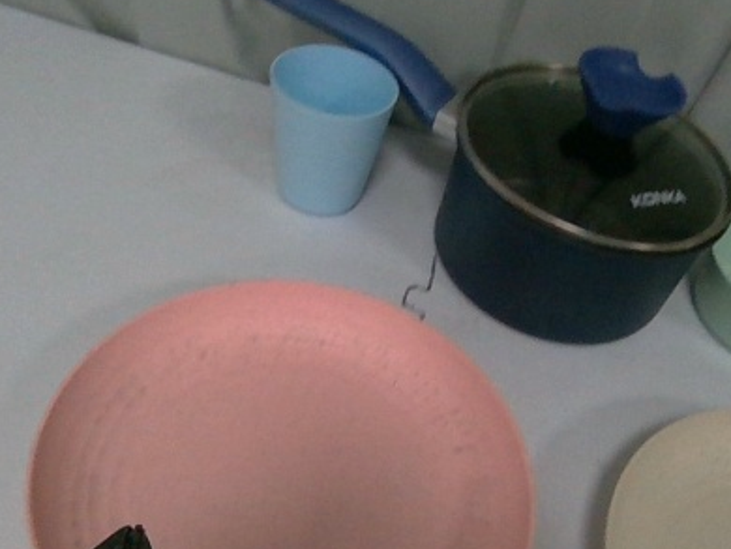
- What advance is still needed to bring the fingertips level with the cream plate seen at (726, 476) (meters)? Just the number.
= 0.248
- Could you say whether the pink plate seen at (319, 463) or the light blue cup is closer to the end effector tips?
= pink plate
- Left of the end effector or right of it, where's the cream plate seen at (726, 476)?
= right
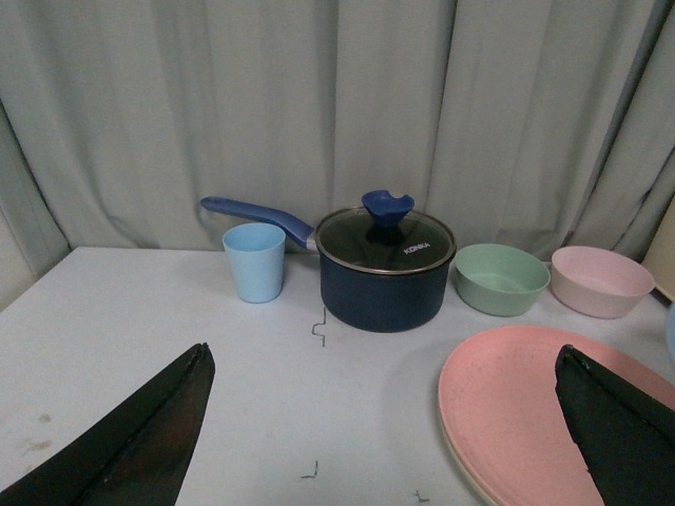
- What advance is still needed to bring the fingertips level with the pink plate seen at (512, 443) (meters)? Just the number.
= 0.154
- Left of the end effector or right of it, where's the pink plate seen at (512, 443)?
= right
